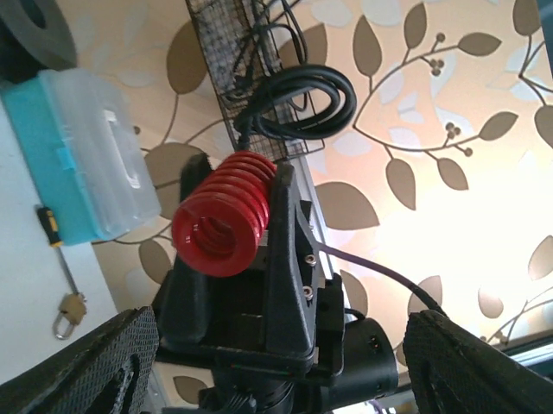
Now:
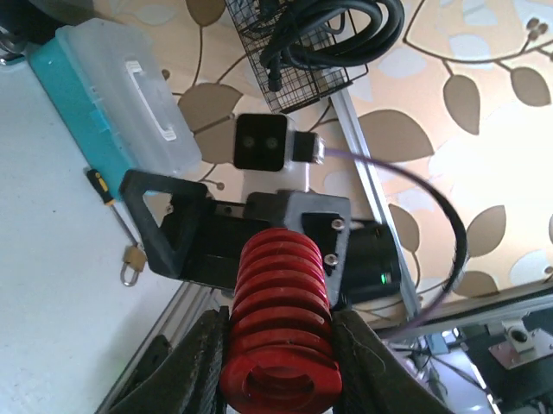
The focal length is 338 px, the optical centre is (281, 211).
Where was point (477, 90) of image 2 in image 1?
[412, 173]
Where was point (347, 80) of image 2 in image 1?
[307, 151]
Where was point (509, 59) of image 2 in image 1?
[435, 150]
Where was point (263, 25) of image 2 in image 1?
[237, 97]
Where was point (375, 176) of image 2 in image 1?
[328, 241]
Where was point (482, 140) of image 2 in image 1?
[419, 215]
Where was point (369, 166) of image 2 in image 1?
[323, 231]
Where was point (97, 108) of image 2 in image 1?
[65, 146]
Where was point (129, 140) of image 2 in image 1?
[92, 181]
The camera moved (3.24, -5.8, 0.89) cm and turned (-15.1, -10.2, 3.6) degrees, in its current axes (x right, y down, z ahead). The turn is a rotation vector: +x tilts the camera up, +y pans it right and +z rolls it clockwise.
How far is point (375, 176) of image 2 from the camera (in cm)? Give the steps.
In image 1: (328, 241)
Lens distortion: small
Corrected for the turn = (328, 241) rotated by (15.1, 10.2, -3.6) degrees = (392, 145)
Disparity in y = 145 − 176 = -31 px
Pixels from centre = 145 − 211 = -66 px
Depth = (focal length × move down − pixels from centre × move ahead) ÷ disparity = (338 × (-5.8) − (-66) × 0.89) ÷ (-31) = (-1960.4 − (-58.74)) ÷ (-31) = -1901.66 ÷ (-31) = 61.3 cm
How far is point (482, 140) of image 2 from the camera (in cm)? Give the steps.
In image 1: (419, 215)
Lens distortion: small
Corrected for the turn = (419, 215) rotated by (15.1, 10.2, -3.6) degrees = (500, 108)
Disparity in y = 108 − 140 = -32 px
Pixels from centre = 108 − 211 = -103 px
Depth = (focal length × move down − pixels from centre × move ahead) ÷ disparity = (338 × (-5.8) − (-103) × 0.89) ÷ (-32) = (-1960.4 − (-91.67)) ÷ (-32) = -1868.73 ÷ (-32) = 58.4 cm
